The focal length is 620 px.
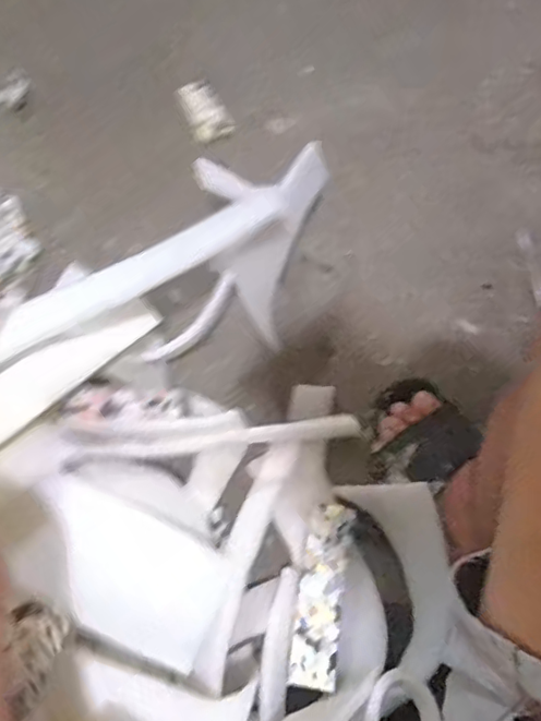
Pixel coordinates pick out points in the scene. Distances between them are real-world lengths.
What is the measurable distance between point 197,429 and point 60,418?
0.13 m

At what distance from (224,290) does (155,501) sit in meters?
0.23

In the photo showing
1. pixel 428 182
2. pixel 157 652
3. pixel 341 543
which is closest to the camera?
pixel 157 652

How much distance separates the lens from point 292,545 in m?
0.64

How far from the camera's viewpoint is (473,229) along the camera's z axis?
0.78 meters

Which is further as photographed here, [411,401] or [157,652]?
[411,401]

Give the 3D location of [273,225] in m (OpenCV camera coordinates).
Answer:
(0.003, -0.143, 0.654)

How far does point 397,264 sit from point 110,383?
0.36 m

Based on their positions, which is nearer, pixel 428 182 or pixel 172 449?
pixel 172 449

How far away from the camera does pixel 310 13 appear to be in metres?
0.91

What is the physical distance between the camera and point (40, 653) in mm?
410

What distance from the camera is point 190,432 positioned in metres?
0.60

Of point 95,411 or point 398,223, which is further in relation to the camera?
point 398,223

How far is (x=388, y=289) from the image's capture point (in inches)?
29.23

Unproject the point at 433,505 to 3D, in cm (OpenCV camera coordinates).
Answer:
(15.6, 13.9, 58.4)

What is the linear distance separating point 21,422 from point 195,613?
236 mm

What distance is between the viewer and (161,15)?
953 mm

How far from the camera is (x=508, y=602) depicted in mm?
254

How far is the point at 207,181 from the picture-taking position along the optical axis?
2.065 feet

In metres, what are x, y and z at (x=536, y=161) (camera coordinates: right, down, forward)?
(0.345, -0.258, 0.804)

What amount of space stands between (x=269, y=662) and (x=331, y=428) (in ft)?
0.75

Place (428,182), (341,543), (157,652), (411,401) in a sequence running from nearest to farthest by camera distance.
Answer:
(157,652)
(341,543)
(411,401)
(428,182)

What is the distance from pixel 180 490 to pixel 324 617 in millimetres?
187
